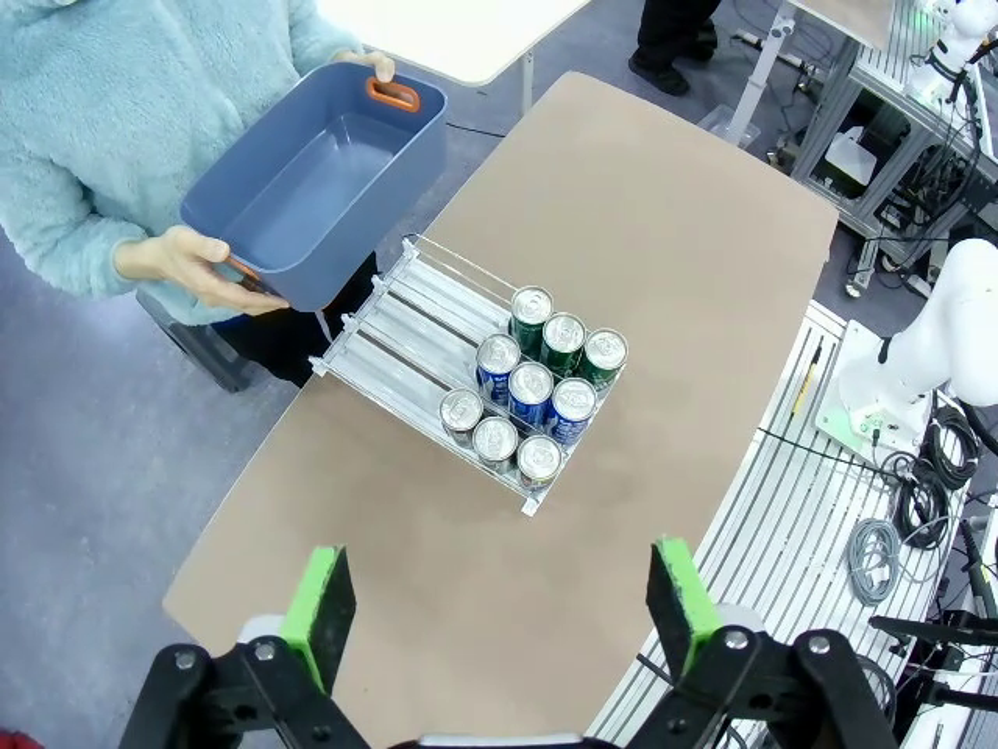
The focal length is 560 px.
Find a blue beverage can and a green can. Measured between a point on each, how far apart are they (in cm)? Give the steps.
Blue beverage can: at (573, 401), depth ~ 63.0 cm
Green can: at (532, 305), depth ~ 67.0 cm
Offset across the image ~ 12.2 cm
Depth offset = 67.0 - 63.0 = 4.0 cm
Straight-line distance = sqrt(offset across the image**2 + depth offset**2) = sqrt(12.2**2 + 4.0**2) = 12.8 cm
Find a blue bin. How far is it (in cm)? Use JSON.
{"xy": [306, 194], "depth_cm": 62.2}
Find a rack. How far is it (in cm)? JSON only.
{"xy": [403, 351], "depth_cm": 80.0}
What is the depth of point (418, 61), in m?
1.020
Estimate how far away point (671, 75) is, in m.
2.097
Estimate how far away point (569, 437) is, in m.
0.695
